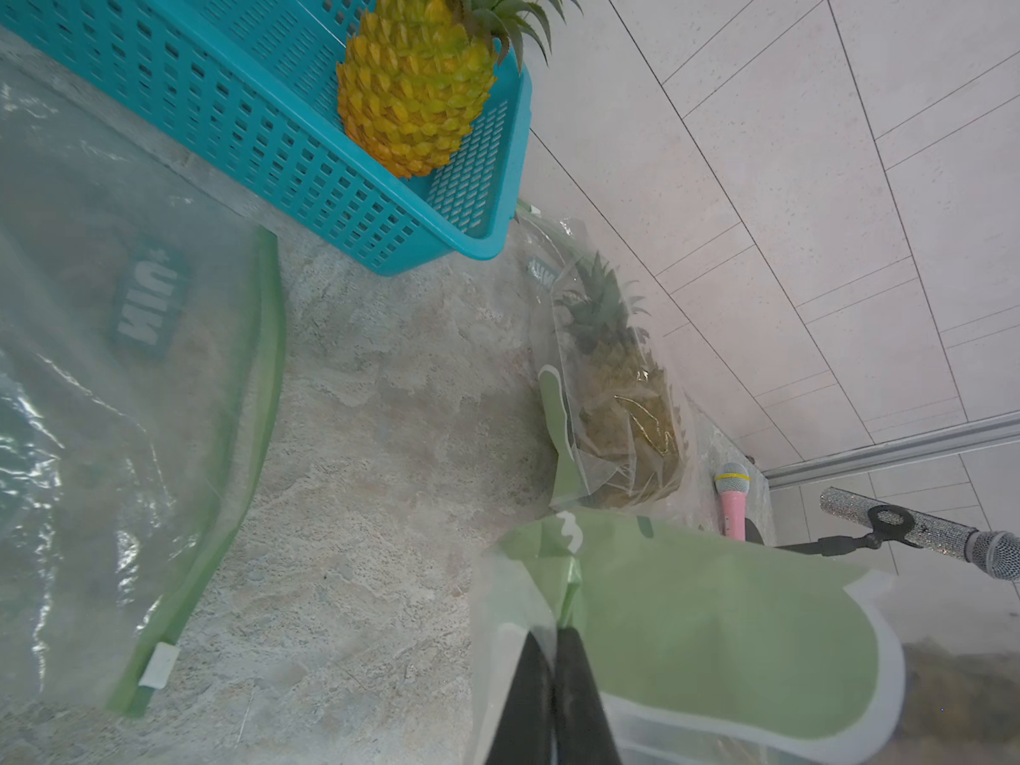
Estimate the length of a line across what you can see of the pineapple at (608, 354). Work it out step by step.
Real size ≈ 25.5 cm
Edges: (585, 257), (644, 500)
Size in the image = √((644 - 585)² + (500 - 257)²) = 250 px
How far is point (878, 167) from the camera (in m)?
0.43
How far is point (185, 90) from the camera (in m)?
0.21
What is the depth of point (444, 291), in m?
0.37
